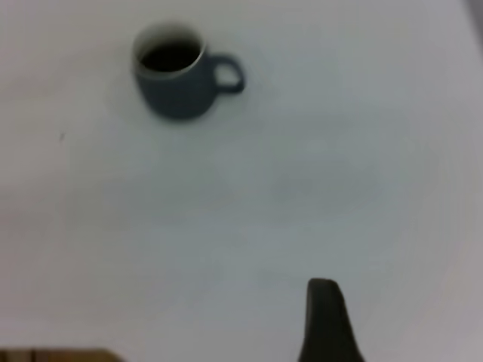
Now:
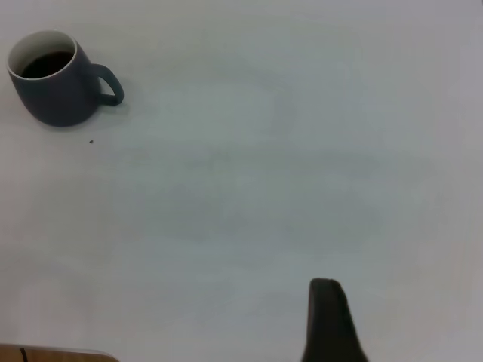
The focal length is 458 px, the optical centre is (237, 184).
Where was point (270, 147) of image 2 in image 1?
[250, 123]
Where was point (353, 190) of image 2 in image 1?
[338, 160]
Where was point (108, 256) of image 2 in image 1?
[94, 251]
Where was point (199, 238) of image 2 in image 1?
[186, 225]
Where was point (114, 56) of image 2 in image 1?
[79, 39]
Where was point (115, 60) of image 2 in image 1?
[80, 44]
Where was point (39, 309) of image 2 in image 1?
[30, 312]
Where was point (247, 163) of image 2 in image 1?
[227, 142]
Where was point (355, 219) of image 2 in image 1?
[342, 191]
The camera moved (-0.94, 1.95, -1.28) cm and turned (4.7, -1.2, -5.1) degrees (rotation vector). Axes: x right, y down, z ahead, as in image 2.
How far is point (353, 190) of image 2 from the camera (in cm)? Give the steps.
Same point in image 1: (338, 160)
Lens distortion: small
With the camera's turn undone = (338, 160) rotated by (-4.7, 1.2, 5.1) degrees = (348, 207)
Parallax in y = 207 − 190 = 17 px
Pixels from centre = 207 − 184 = 23 px
Depth = (focal length × move down − pixels from centre × move ahead) / parallax = (458 × 1.95 − 23 × (-1.28)) / 17 = (893.1 − (-29.44)) / 17 = 922.54 / 17 = 54.3 cm
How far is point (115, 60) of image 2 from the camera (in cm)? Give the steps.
Same point in image 1: (80, 44)
Lens distortion: small
With the camera's turn undone = (80, 44) rotated by (-4.7, 1.2, 5.1) degrees = (105, 72)
Parallax in y = 72 − 60 = 12 px
Pixels from centre = 72 − 184 = -112 px
Depth = (focal length × move down − pixels from centre × move ahead) / parallax = (458 × 1.95 − (-112) × (-1.28)) / 12 = (893.1 − 143.36) / 12 = 749.74 / 12 = 62.5 cm
